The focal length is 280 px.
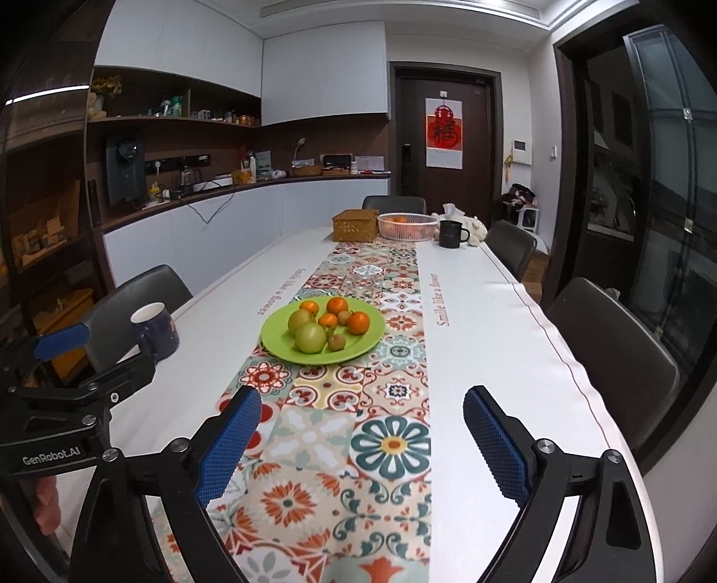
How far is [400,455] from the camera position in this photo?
10.75 inches

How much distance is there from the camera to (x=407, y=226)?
1024mm

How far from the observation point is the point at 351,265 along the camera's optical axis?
2.673 feet

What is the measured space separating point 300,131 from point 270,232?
968mm

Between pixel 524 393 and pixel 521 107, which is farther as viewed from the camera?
pixel 521 107

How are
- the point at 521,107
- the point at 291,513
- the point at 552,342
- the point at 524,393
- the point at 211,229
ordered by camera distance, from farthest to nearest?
the point at 521,107 → the point at 211,229 → the point at 552,342 → the point at 524,393 → the point at 291,513

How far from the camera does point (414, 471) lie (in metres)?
0.254

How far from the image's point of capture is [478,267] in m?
0.799

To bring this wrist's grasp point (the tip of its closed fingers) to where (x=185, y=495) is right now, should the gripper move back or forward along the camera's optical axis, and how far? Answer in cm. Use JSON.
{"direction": "back", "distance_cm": 8.0}

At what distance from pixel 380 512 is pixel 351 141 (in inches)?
94.60

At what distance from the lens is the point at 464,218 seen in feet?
3.500

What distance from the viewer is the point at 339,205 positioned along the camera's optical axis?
2.029m

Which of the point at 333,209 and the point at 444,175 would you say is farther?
the point at 444,175

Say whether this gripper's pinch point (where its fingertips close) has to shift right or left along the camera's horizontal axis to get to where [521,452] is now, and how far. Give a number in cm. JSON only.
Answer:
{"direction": "right", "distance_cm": 4.8}

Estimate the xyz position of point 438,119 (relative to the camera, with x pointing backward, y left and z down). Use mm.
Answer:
(-1963, -674, -1672)

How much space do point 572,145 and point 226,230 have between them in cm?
230.7

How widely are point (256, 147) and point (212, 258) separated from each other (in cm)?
143.8

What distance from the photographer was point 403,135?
6.843ft

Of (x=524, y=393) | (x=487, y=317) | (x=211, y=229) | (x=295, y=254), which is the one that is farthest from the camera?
(x=211, y=229)

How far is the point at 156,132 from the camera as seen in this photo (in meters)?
1.072

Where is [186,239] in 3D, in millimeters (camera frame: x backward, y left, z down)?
(-1122, 861, -337)

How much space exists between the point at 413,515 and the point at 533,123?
8.760 ft

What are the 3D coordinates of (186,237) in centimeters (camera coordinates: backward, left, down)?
(-112.1, 86.2, -35.0)

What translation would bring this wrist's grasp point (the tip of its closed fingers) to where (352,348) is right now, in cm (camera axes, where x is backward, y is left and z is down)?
(-30.1, 1.8, 2.5)

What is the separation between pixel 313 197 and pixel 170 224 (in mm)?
1227

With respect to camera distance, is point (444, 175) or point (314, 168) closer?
point (314, 168)

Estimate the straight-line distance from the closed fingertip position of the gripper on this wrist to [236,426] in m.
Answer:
0.063
